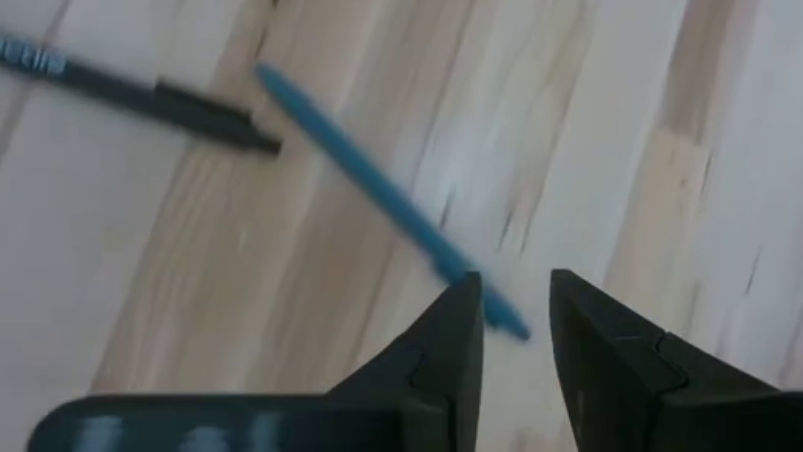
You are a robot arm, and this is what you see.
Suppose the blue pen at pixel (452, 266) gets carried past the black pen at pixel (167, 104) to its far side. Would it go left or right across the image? left
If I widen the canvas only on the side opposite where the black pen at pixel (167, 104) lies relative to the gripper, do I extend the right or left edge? right
